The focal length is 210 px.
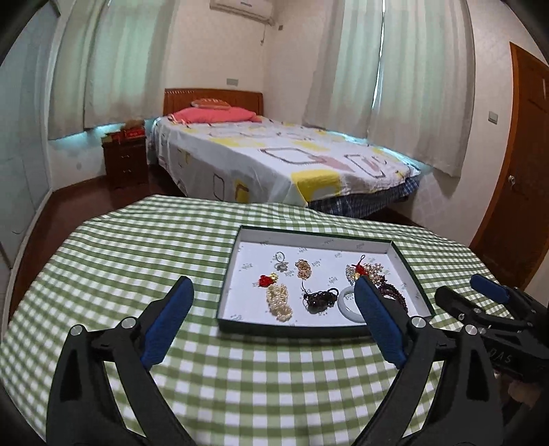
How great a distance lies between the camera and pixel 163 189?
5.698ft

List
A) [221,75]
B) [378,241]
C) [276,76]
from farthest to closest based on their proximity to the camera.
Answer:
1. [276,76]
2. [221,75]
3. [378,241]

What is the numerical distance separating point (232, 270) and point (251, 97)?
2849mm

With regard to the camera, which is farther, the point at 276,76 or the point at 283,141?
the point at 276,76

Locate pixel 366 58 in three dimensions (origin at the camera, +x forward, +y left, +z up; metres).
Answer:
(1.365, -0.834, 1.491)

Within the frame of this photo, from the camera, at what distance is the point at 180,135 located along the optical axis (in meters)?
1.260

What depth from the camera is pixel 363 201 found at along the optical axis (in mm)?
926

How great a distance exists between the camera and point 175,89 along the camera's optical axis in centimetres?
184.4

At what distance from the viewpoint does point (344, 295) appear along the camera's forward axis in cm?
31.5

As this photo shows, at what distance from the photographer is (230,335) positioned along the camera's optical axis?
9.52 inches

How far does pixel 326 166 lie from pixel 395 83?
53.93 inches

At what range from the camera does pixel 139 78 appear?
1475mm

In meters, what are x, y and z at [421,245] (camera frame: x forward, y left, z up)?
(0.485, -0.408, -0.068)

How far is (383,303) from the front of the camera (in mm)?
85

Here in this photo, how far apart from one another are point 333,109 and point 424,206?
4.104 ft

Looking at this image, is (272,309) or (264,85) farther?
(264,85)

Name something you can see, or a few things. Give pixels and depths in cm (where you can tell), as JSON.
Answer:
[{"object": "tray", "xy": [225, 284], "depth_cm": 28.4}, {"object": "pearl string", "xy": [280, 301]}, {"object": "green-and-white checked cloth", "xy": [136, 247], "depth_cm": 35.4}, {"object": "wooden door", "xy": [514, 154]}]

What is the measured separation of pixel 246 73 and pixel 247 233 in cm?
282.3
